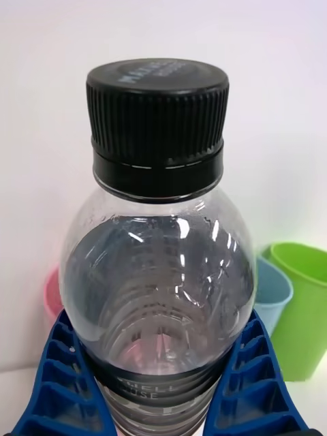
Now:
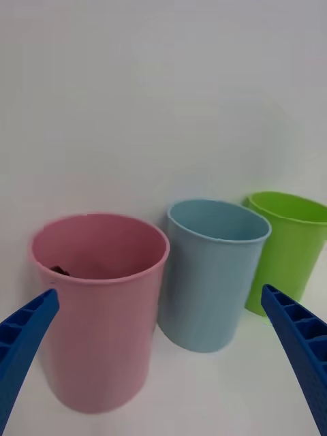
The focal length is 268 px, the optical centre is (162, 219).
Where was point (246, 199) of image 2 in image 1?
[268, 249]
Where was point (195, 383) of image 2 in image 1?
out of view
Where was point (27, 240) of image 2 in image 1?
[43, 276]
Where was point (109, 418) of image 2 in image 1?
out of view
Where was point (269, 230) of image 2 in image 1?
[289, 294]
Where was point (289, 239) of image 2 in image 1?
[311, 301]
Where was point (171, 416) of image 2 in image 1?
out of view
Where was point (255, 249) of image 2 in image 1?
[272, 314]
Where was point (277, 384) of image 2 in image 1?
out of view
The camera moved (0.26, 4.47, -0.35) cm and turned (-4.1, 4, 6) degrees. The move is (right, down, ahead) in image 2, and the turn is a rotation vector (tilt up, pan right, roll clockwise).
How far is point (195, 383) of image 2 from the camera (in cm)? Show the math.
In image 1: out of view, so can't triangulate
Depth ≈ 40.8 cm
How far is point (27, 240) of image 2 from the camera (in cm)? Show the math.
In image 1: (43, 276)
Lens distortion: small
With the camera's turn undone = (43, 276) rotated by (4.1, -4, -6) degrees = (28, 271)
Disparity in y = 271 - 240 = 31 px
Pixels from centre = 271 - 219 = 52 px
Depth = (focal length × move down - pixels from centre × move ahead) / disparity = (268 × 4.47 - 52 × (-0.35)) / 31 = (1197.96 - (-18.2)) / 31 = 1216.16 / 31 = 39.2 cm
